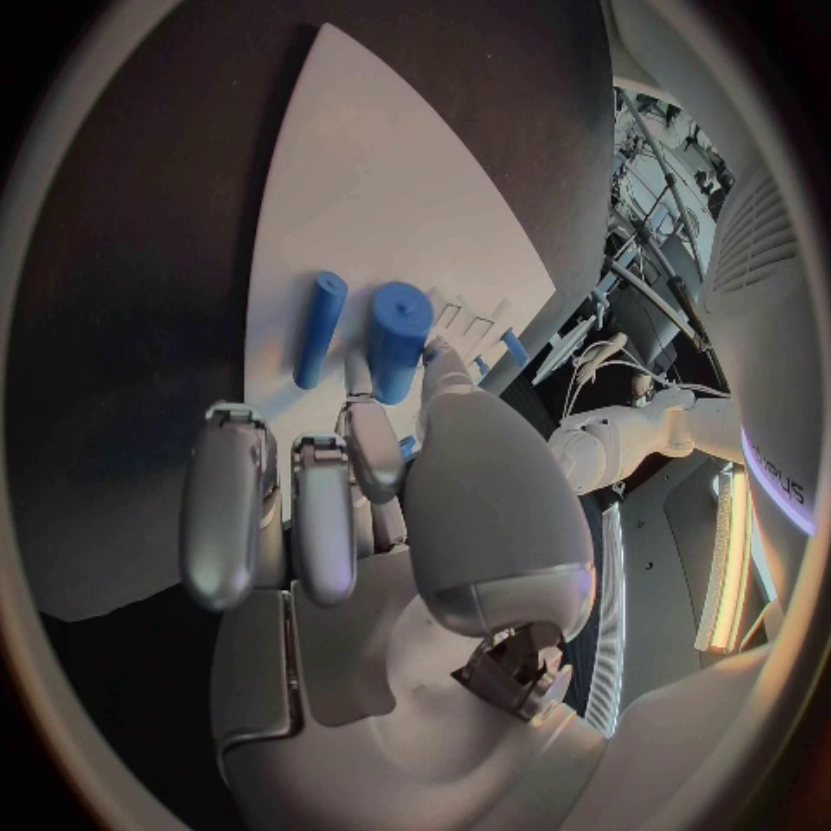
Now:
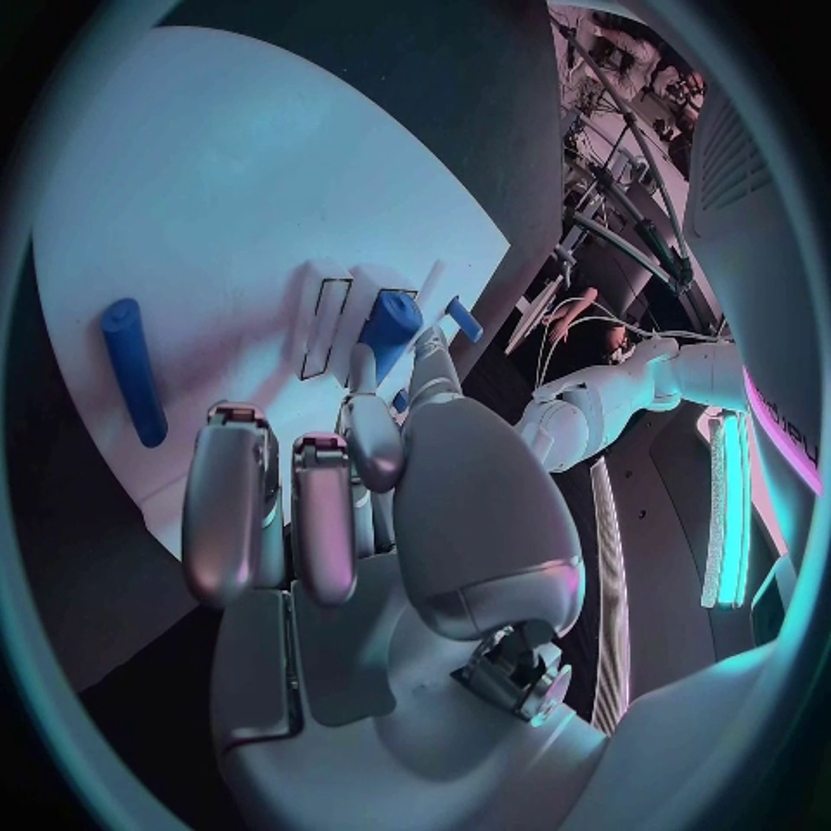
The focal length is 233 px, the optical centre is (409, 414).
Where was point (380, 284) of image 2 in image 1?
[476, 313]
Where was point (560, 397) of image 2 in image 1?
[583, 428]
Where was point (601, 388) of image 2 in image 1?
[621, 426]
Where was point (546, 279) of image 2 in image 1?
[579, 317]
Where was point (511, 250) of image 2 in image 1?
[556, 293]
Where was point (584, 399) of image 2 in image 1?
[605, 433]
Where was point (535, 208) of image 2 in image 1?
[579, 260]
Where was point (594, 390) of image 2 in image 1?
[615, 427]
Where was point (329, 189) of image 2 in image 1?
[462, 242]
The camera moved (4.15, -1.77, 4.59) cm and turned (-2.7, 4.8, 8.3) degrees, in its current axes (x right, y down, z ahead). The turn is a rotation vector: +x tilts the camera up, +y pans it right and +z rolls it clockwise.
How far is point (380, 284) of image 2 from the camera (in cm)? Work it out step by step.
Match in image 1: (476, 313)
Lens distortion: too large to triangulate
Depth: about 11.5 cm
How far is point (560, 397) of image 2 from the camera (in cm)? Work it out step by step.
Match in image 1: (583, 428)
Lens distortion: too large to triangulate
Depth: about 30.9 cm
